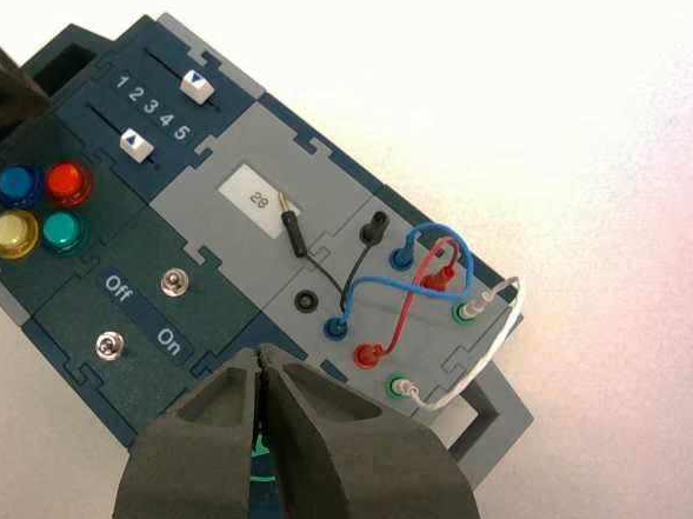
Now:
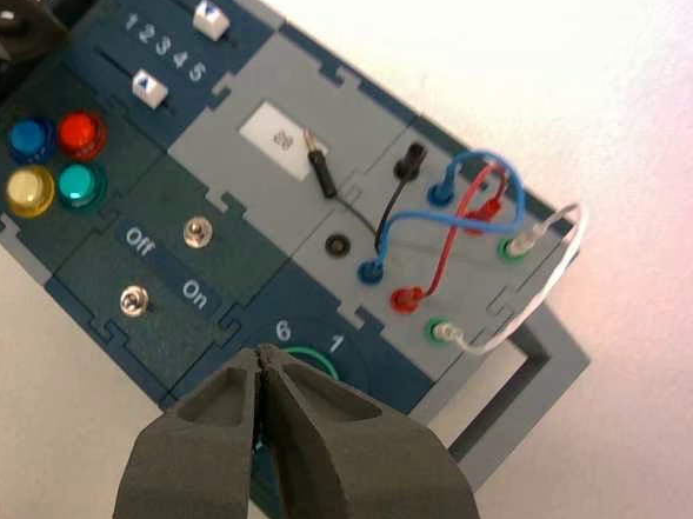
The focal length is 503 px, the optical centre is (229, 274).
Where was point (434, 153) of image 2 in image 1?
[396, 221]
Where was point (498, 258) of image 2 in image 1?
[452, 320]
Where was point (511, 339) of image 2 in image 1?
[462, 396]
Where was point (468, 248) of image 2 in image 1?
[425, 310]
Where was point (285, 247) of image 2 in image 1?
[257, 300]
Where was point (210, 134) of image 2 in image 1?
[191, 191]
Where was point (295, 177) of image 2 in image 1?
[269, 235]
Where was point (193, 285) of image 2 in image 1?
[168, 333]
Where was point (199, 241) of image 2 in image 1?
[175, 291]
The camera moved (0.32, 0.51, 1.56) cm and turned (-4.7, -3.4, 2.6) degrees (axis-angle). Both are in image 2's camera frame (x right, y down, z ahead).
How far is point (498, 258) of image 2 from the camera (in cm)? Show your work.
Same point in image 1: (452, 320)
Lens distortion: small
Without the rotation = (452, 320) rotated by (4.7, 3.4, -2.6) degrees = (489, 268)
Parallax in y = 268 - 258 = 10 px
Pixels from centre = 268 - 274 = -6 px
Depth = (focal length * move down - pixels from centre * move ahead) / parallax = (503 * 0.51 - (-6) * 1.56) / 10 = (256.53 - (-9.36)) / 10 = 265.89 / 10 = 26.6 cm
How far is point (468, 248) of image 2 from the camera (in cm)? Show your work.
Same point in image 1: (425, 310)
Lens distortion: small
Without the rotation = (425, 310) rotated by (4.7, 3.4, -2.6) degrees = (460, 259)
Parallax in y = 259 - 248 = 11 px
Pixels from centre = 259 - 274 = -15 px
Depth = (focal length * move down - pixels from centre * move ahead) / parallax = (503 * 0.51 - (-15) * 1.56) / 11 = (256.53 - (-23.4)) / 11 = 279.93 / 11 = 25.4 cm
